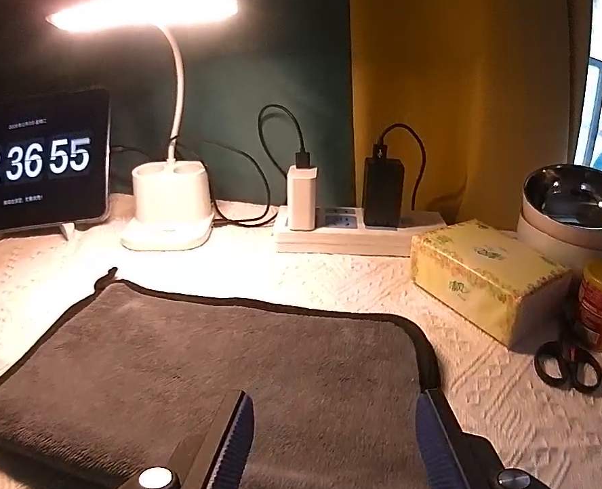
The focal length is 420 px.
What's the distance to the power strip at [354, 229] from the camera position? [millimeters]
434 mm

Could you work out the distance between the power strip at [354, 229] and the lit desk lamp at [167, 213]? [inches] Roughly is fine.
8 in

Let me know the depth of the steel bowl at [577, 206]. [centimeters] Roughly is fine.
36 cm

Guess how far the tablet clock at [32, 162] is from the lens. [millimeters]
466 mm

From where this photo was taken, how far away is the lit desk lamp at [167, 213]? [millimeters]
469 mm

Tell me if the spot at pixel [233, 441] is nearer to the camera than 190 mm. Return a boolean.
true

